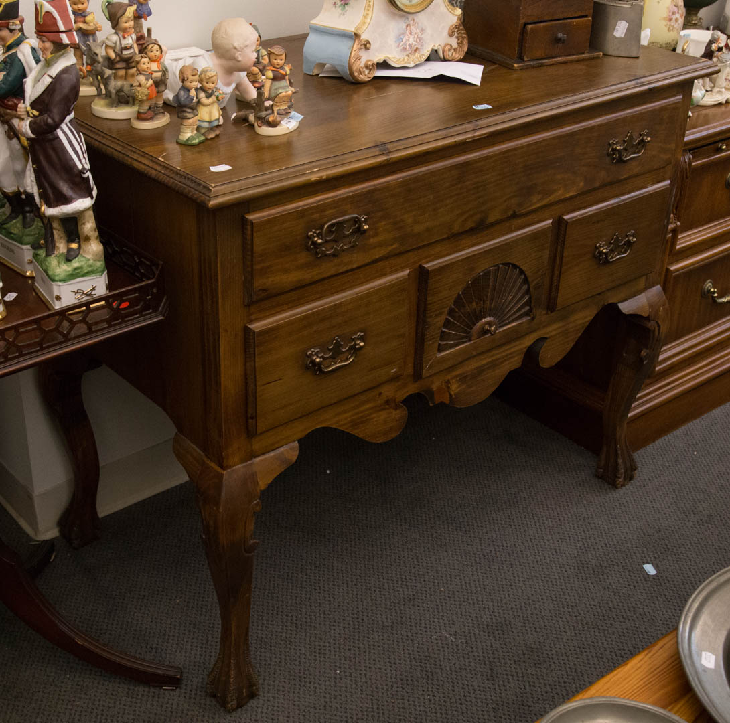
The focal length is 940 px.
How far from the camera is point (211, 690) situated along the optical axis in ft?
5.38

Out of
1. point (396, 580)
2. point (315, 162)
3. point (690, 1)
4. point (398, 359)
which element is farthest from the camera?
point (690, 1)

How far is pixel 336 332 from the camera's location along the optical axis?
54.8 inches

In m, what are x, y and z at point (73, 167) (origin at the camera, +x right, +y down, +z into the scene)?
(-0.37, -0.25, 1.20)

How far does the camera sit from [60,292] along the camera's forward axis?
1257mm

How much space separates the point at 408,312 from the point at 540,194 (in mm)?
320

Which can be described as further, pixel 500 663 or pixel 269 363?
pixel 500 663

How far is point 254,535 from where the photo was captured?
1978mm

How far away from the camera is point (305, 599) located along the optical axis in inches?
72.7

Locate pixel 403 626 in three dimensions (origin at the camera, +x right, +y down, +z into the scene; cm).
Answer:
(7, 51, 180)

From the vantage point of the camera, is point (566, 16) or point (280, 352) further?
point (566, 16)

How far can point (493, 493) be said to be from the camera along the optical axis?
2152 mm

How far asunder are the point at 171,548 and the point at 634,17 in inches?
54.9

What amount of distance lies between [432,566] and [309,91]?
99 centimetres

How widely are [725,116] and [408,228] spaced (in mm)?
1012

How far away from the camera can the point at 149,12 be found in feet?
4.58

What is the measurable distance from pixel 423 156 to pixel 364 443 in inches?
41.4

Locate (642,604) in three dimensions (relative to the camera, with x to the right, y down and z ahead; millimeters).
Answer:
(558, 489, 1879)

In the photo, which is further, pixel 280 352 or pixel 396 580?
pixel 396 580

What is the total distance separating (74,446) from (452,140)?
3.22ft

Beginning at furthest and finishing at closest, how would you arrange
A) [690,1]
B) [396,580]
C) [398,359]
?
[690,1] > [396,580] > [398,359]

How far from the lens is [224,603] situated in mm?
1513

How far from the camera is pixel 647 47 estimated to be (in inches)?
72.9
